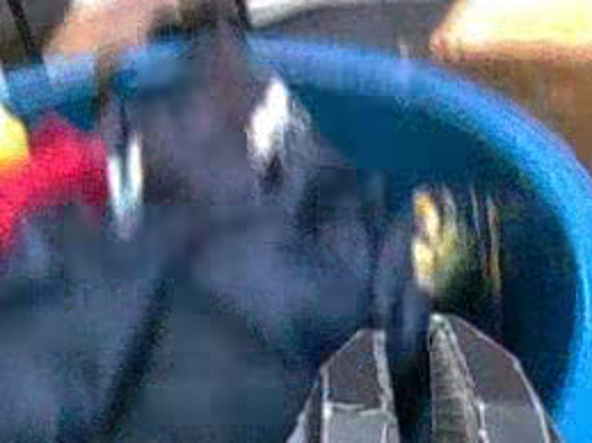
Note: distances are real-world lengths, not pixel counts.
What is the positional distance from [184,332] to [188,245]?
3.13 inches

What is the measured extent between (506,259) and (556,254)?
39 millimetres

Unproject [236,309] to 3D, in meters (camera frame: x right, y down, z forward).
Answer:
(-0.015, 0.023, 0.246)

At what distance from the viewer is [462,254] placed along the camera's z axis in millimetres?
296

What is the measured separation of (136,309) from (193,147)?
13.4 centimetres

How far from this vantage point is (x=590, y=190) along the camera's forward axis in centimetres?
27.3

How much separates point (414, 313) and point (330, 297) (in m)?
0.026

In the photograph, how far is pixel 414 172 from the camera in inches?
13.88

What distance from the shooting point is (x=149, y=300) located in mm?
242

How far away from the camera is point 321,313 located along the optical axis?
24.9 cm

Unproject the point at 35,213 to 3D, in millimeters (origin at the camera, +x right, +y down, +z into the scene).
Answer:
(-76, -2, 274)

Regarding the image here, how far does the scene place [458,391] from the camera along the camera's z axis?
93 mm

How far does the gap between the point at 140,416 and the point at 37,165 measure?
13.6 centimetres

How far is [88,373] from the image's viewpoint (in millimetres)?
227

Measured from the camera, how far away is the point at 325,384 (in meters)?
0.094

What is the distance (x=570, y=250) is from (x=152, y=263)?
11.4 cm

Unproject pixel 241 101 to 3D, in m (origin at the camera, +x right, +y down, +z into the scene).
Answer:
(-0.021, -0.047, 0.371)

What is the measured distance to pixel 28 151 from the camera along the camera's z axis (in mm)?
345
